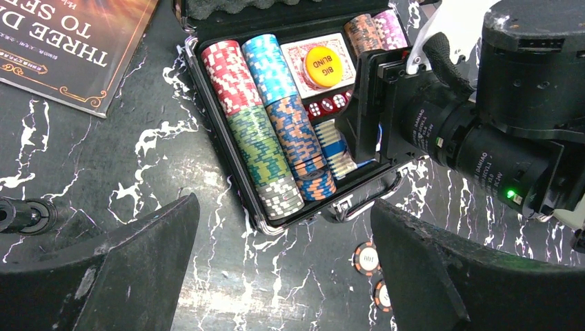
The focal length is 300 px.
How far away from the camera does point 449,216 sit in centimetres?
44.4

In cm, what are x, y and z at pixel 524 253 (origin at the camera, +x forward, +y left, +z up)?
(51.2, -41.3, -14.8)

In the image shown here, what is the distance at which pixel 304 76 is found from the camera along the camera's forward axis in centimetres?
33.8

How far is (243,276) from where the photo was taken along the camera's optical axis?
1.006 ft

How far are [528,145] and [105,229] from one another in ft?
1.04

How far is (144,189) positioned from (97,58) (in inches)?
4.96

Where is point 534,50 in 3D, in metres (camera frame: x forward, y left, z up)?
(0.125, -0.105, 0.050)

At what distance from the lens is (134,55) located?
0.29m

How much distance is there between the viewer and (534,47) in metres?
0.12

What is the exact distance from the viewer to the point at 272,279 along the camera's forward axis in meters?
0.32

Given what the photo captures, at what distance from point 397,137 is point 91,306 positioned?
22.9cm

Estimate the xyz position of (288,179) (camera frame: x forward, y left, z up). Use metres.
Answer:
(0.290, -0.001, -0.011)

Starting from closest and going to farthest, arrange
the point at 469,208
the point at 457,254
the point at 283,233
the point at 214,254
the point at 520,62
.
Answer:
the point at 457,254 → the point at 520,62 → the point at 214,254 → the point at 283,233 → the point at 469,208

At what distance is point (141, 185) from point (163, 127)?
6.0 cm

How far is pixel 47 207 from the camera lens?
21.6 cm

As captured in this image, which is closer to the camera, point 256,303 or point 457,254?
point 457,254

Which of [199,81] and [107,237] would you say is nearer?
[107,237]

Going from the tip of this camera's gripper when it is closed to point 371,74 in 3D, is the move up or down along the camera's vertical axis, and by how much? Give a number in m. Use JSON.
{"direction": "up", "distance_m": 0.088}

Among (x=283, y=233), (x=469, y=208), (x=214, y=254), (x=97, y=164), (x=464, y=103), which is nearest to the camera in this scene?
(x=464, y=103)

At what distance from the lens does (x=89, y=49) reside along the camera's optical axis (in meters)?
0.27

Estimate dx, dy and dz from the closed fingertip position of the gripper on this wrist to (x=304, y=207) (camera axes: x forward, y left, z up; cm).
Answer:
(15.3, -2.0, -2.2)

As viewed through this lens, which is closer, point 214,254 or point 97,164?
point 97,164

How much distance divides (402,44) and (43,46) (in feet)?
1.26

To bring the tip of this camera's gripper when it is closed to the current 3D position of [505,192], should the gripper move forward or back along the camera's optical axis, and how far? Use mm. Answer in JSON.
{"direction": "forward", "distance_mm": 22}

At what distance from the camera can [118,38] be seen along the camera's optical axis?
0.28 m

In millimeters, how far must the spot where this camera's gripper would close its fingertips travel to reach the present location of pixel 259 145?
141

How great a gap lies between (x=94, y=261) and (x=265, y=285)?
0.27 m
